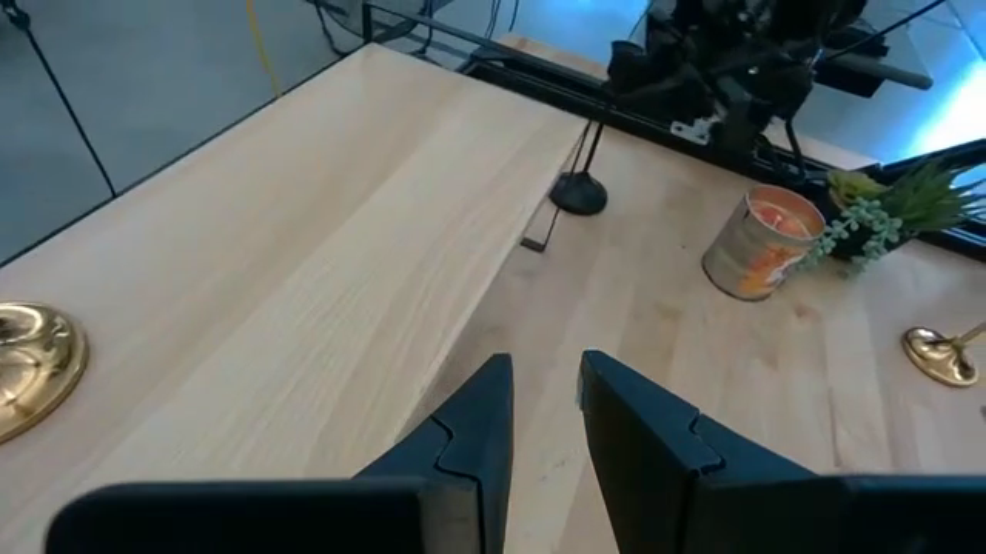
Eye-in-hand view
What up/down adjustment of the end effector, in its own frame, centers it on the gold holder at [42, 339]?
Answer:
Down by 1.3 inches.
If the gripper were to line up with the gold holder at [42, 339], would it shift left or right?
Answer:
Left.
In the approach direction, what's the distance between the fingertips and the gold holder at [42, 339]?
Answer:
3.2 inches.
